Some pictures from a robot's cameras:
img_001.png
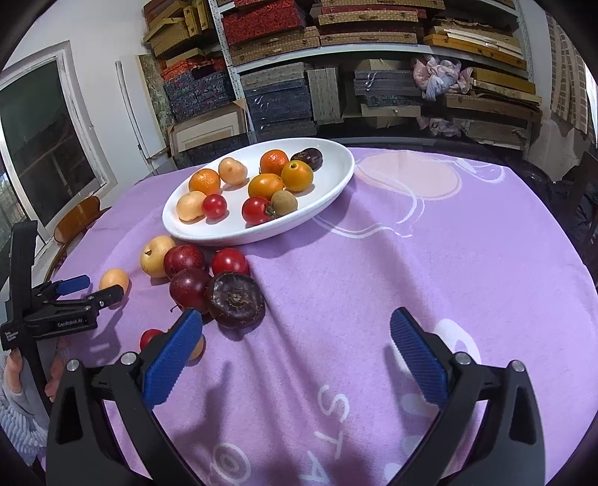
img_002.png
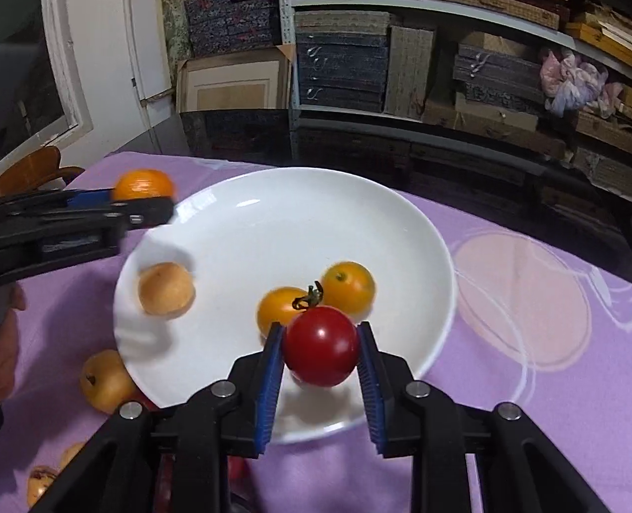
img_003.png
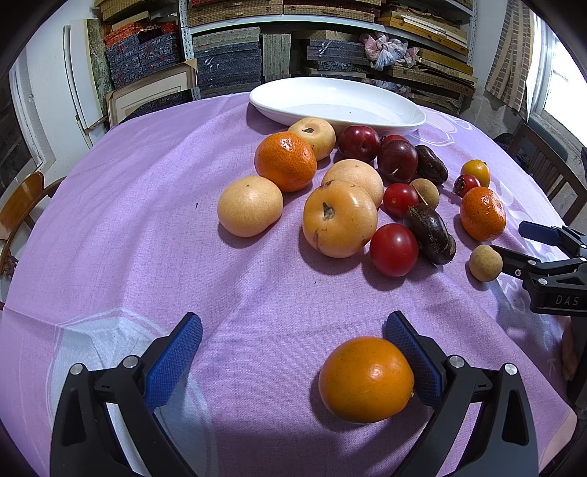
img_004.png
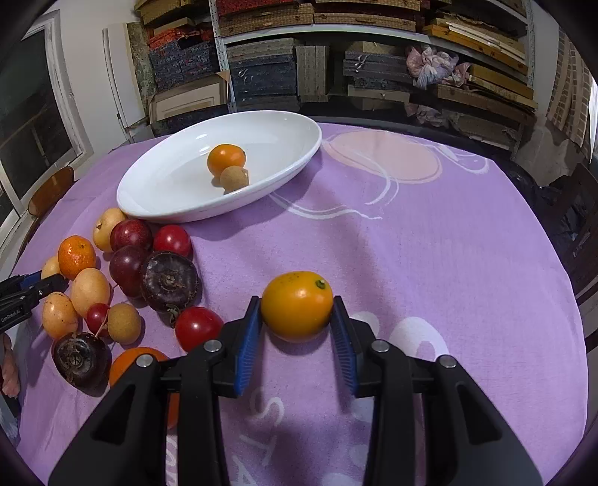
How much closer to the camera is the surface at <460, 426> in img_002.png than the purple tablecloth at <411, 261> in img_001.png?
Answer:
10.5 cm
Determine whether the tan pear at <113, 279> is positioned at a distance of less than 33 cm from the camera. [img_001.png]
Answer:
yes
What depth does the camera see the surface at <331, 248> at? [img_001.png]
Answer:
20.8 cm
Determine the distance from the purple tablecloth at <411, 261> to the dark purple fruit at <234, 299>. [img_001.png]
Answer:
13.6 cm
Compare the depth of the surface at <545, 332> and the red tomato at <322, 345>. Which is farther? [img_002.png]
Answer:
the surface at <545, 332>
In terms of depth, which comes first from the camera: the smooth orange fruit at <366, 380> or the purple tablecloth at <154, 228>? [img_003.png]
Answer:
the smooth orange fruit
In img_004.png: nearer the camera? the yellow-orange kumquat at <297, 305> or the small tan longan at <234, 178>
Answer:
the yellow-orange kumquat
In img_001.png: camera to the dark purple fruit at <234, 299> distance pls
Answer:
15.6 cm
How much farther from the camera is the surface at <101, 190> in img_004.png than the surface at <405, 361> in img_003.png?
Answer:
22.9 cm
